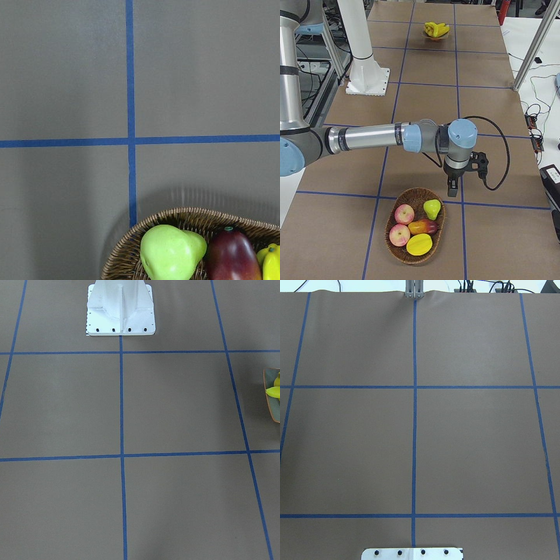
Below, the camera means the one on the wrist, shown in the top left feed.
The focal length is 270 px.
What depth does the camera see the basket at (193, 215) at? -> 35.1 cm or so.
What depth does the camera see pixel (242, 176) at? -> 39.0 cm or so.
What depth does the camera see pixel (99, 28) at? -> 37.9 cm or so.
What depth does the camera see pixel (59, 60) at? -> 37.6 cm or so.
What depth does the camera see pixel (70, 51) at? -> 37.7 cm or so.
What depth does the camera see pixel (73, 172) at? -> 37.7 cm or so.
